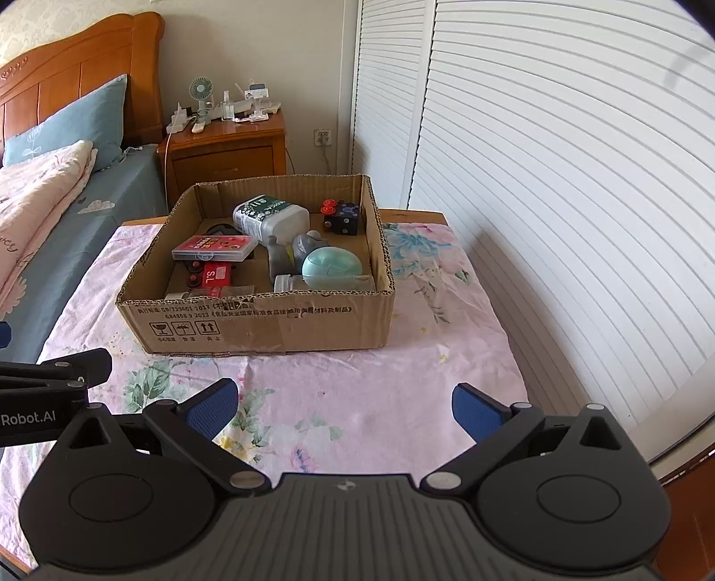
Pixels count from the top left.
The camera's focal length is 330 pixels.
How far away from the viewer does the red card at (x=215, y=248) sit, in centimetres?
Answer:
33.1
How far away from the viewer does the spot at (x=98, y=189) sit, in centimetres?
Answer:
78.3
How far away from the viewer does the open cardboard box at (x=259, y=320) sit, in centimetres?
Answer:
27.3
How far away from the viewer does the green label at (x=268, y=217) sit, in centimetres?
Answer:
37.6
How far away from the viewer does the spot at (x=309, y=430) sit, in centimetres?
Answer:
26.2
